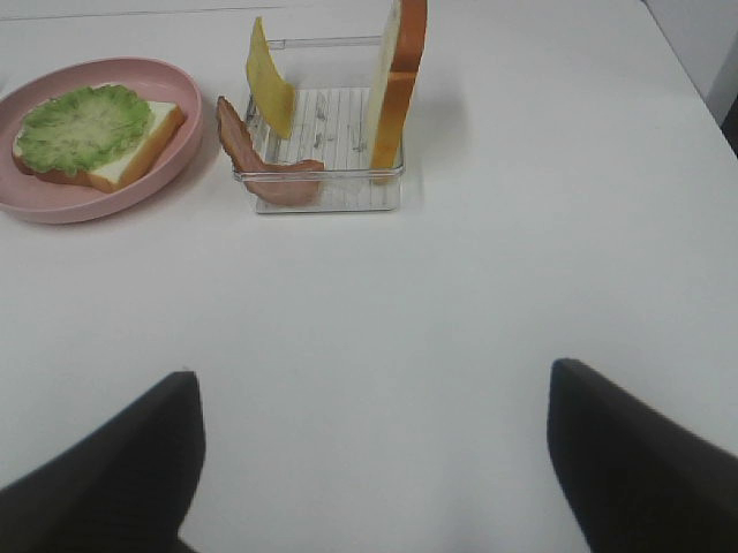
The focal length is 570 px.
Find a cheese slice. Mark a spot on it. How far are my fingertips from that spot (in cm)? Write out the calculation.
Where the fingertips would meet: at (370, 404), depth ≈ 12.0 cm
Cheese slice: at (272, 92), depth ≈ 53.0 cm
Ahead = object depth − fingertip depth = 53.0 − 12.0 = 41.0 cm
Right of the fingertips ≈ -8.9 cm
Down from the fingertips ≈ -18.0 cm
Distance = √(ahead² + right² + down²) = √(41.0² + (-8.9)² + (-18.0)²) = 45.7 cm
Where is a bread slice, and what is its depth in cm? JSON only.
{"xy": [111, 177], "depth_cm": 47.9}
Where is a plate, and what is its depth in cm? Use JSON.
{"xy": [29, 198], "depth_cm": 49.3}
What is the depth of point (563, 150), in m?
0.51
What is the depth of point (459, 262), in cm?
43.5
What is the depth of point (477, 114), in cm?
54.4
